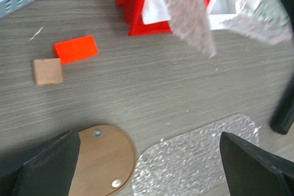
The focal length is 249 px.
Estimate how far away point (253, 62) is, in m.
0.517
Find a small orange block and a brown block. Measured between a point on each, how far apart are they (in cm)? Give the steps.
Small orange block: pixel (77, 48), depth ≈ 31.8 cm
Brown block: pixel (47, 71), depth ≈ 29.7 cm
Difference in the image plane ≈ 4.3 cm
Depth difference = 31.8 - 29.7 = 2.1 cm
Total distance = sqrt(difference in the image plane^2 + depth difference^2) = sqrt(4.3^2 + 2.1^2) = 4.8 cm
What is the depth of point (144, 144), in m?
0.393
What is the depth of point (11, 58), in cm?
30.4
